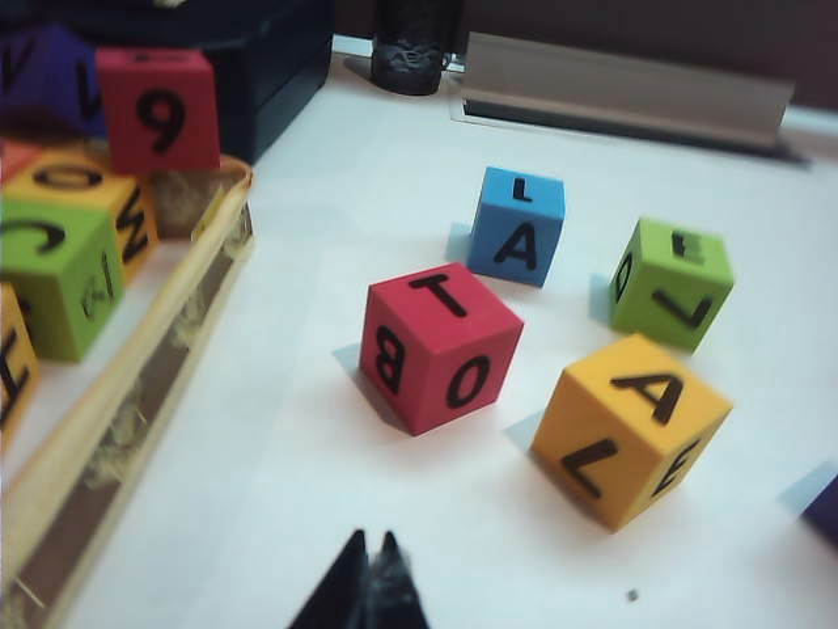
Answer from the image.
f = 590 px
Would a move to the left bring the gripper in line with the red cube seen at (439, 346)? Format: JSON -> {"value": false}
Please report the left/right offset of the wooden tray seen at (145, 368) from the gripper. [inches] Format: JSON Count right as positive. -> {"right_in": -3.8}
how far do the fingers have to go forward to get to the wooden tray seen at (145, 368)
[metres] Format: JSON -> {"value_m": 0.119}
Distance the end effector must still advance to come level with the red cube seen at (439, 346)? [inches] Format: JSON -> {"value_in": 5.5}
